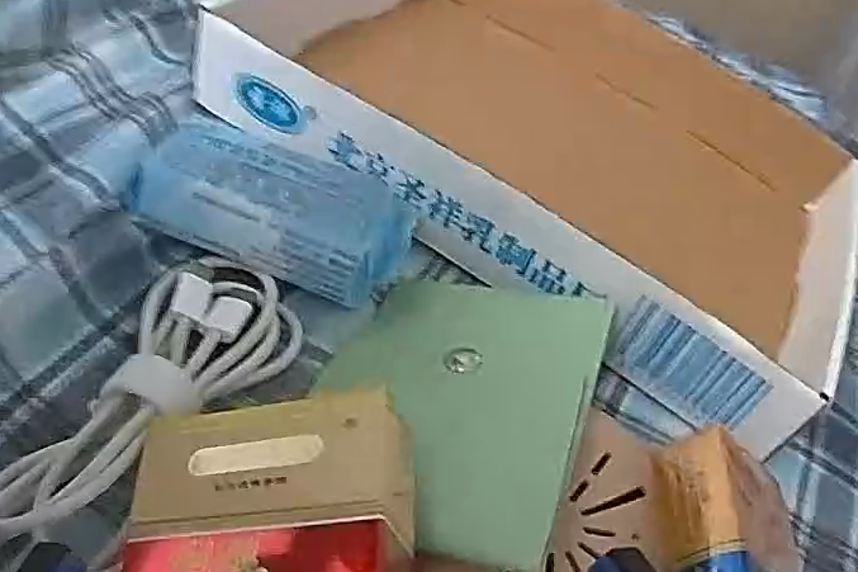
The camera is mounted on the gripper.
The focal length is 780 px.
Should a gripper that must stay clear of the blue tissue pack at pixel (321, 226) avoid moving right from the green card at pixel (491, 374), as seen by the camera?
=> no
Should I tell a person facing the camera to turn to their right from the green card at pixel (491, 374) to find the blue tissue pack at pixel (321, 226)?
=> yes
